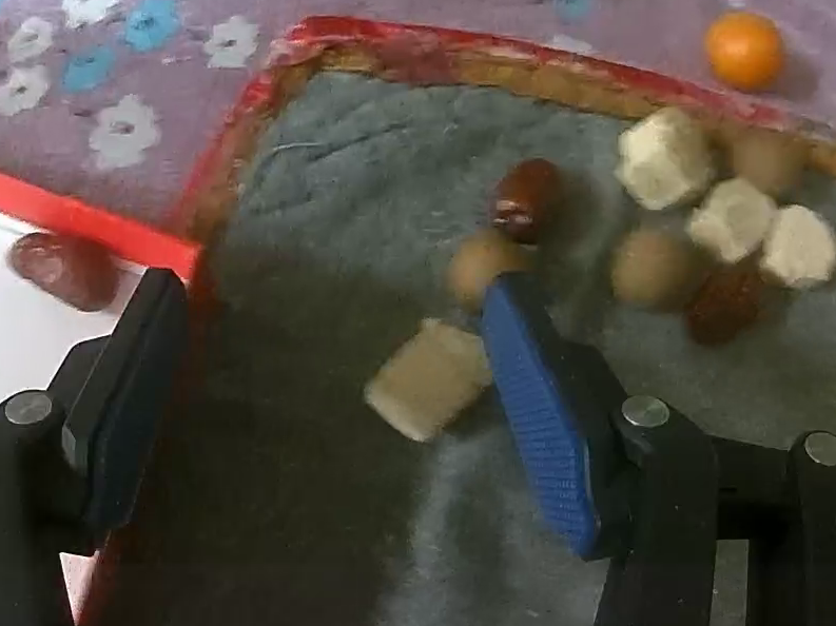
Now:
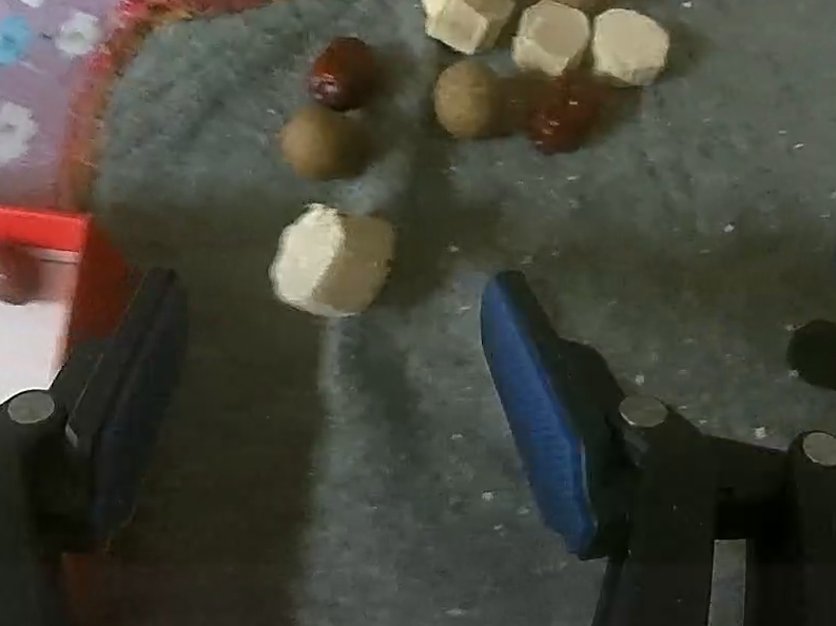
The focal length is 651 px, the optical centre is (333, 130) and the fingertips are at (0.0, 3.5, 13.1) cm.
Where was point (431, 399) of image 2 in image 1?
[520, 574]
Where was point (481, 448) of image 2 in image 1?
out of view
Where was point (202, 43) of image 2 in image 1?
[377, 109]
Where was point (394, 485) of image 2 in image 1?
out of view
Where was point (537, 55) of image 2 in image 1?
[717, 234]
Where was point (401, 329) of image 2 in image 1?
[512, 492]
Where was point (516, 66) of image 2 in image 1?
[691, 239]
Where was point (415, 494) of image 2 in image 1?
out of view
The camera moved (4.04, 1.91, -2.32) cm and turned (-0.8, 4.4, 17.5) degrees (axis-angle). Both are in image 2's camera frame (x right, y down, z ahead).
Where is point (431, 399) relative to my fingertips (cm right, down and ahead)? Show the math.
Match in image 1: (520, 574)
Lens distortion: too large to triangulate
Estimated depth: about 15.4 cm
Right of the camera: about 2.5 cm
Down from the camera: about 6.8 cm
Offset = (right, down, depth) - fingertips = (2.5, 6.8, 15.4) - (0.0, 3.5, 13.1) = (2.5, 3.3, 2.3) cm
Is that point where the fingertips would close? no
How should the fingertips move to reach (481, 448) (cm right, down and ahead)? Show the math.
Match in image 1: out of view, so can't triangulate
Estimated depth: about 14.6 cm
Right of the camera: about 3.7 cm
Down from the camera: about 8.0 cm
Offset = (right, down, depth) - fingertips = (3.7, 8.0, 14.6) - (0.0, 3.5, 13.1) = (3.7, 4.5, 1.5) cm
Is that point where the fingertips would close? no
